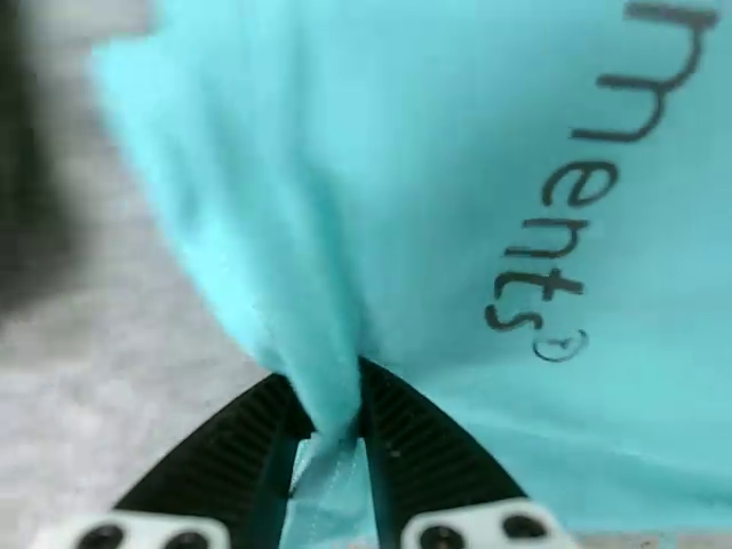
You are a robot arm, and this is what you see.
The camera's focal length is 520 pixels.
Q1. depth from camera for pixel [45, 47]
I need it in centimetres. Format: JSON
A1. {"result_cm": 9.0}

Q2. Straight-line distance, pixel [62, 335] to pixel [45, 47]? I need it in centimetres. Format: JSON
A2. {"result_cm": 7.9}

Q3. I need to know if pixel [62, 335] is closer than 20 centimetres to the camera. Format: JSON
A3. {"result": true}

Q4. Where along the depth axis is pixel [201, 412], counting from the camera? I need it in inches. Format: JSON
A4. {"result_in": 6.3}

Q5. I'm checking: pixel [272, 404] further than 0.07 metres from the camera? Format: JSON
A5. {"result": true}

